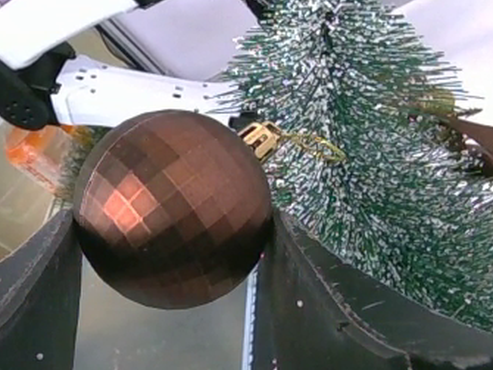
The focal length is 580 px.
distance from fingertips to the faceted brown ball ornament at <171, 208>: 23mm
